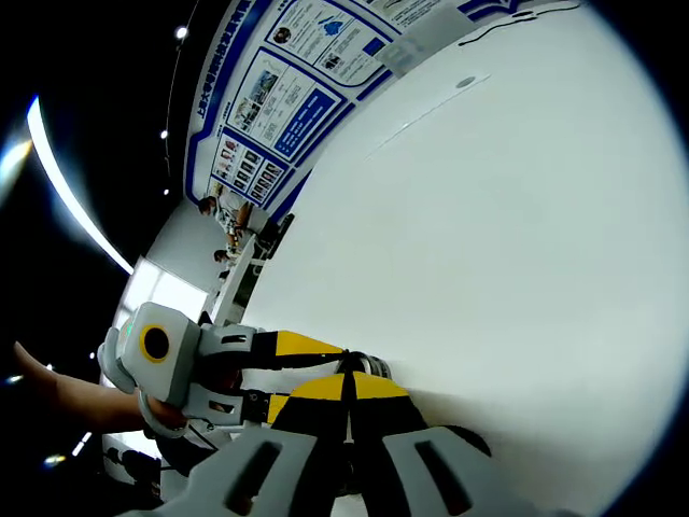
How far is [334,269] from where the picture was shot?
0.911 feet

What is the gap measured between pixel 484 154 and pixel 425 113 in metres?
0.21

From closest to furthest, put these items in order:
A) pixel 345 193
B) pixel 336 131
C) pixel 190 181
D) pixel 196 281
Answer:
pixel 345 193 → pixel 336 131 → pixel 190 181 → pixel 196 281

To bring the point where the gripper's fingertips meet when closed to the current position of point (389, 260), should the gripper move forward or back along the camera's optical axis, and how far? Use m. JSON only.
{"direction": "forward", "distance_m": 0.075}

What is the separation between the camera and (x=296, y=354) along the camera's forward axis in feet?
0.46

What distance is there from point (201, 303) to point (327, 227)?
4554mm

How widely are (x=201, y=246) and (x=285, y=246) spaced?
446.1 centimetres

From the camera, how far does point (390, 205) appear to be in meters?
0.25

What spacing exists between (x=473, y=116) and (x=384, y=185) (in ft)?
0.49

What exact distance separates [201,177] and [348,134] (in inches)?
147.22

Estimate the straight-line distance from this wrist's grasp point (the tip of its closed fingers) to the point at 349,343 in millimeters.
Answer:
62

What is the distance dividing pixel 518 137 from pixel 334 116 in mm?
2337

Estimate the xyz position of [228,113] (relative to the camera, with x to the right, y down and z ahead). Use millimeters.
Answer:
(-1466, -1857, 2031)

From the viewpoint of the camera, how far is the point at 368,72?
1465mm

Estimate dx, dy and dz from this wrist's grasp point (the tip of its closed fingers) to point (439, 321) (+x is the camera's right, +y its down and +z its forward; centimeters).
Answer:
(5.2, -2.8, 0.4)

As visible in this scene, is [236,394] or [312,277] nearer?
[236,394]

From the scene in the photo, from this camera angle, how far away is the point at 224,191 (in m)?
3.46

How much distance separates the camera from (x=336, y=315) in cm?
22.5

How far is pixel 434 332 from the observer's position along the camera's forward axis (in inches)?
5.05

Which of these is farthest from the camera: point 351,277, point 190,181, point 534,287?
point 190,181

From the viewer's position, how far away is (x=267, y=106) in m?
1.92

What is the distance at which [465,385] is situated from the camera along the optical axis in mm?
95

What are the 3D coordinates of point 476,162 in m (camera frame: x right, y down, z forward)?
(0.113, -0.092, 0.164)

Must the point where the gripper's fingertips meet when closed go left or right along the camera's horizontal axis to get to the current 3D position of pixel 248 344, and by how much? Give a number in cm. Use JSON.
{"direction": "left", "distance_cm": 7.9}

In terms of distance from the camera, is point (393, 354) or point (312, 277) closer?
point (393, 354)

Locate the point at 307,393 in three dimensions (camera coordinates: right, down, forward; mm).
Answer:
(-17, 53, 83)
